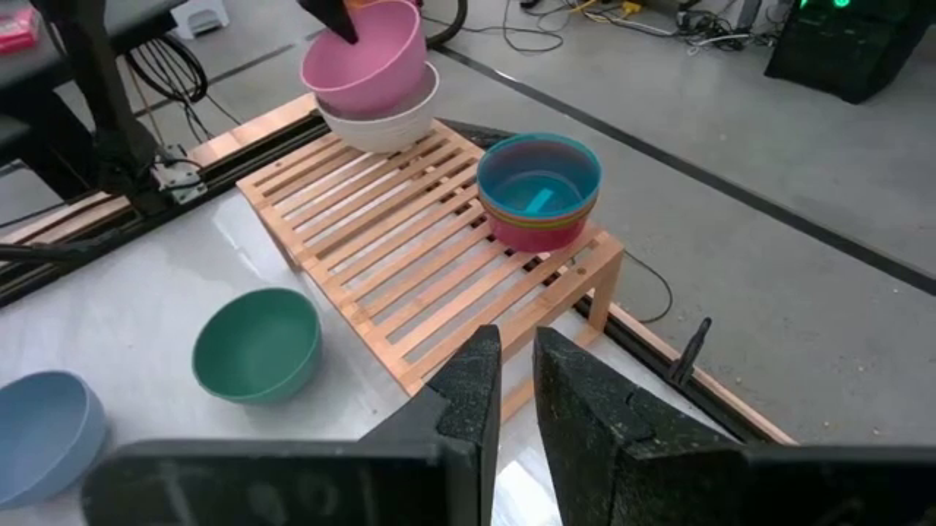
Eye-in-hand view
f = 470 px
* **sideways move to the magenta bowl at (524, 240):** right: 38 millimetres
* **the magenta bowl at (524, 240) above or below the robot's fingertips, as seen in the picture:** above
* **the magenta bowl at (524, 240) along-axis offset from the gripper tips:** 350 millimetres
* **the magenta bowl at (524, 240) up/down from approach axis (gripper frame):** down: 86 millimetres
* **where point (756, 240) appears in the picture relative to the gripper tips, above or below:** above
